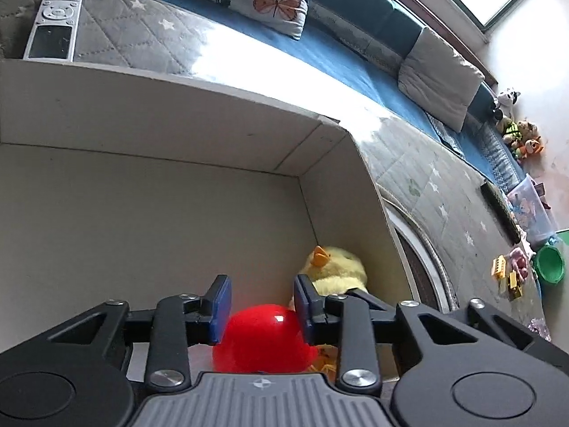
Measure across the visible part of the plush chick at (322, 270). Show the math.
Physical size ≈ 4.1 cm
Endpoints: (300, 270), (364, 270)
Size in the image = 364 - 300 = 64 px
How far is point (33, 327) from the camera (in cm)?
12.9
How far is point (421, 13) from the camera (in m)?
1.819
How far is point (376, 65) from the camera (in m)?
1.699
